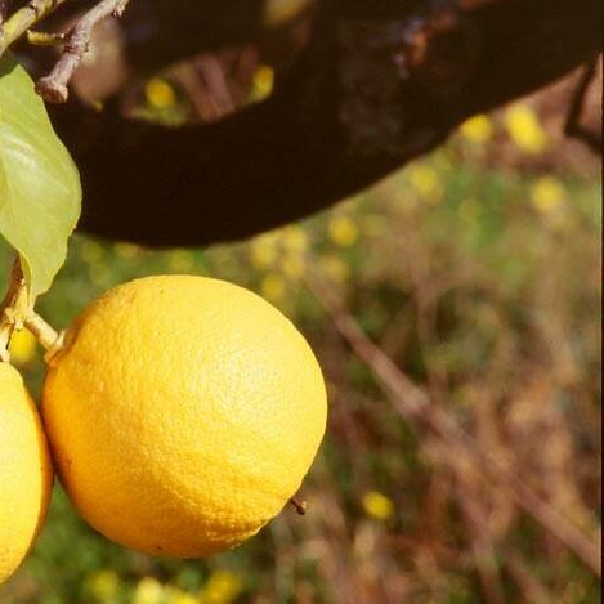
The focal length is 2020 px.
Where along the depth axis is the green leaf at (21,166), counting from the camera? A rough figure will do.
521 millimeters

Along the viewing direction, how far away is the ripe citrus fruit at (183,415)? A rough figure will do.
552 millimeters

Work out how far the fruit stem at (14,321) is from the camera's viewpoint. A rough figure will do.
573 millimeters

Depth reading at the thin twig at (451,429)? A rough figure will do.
1345 millimeters

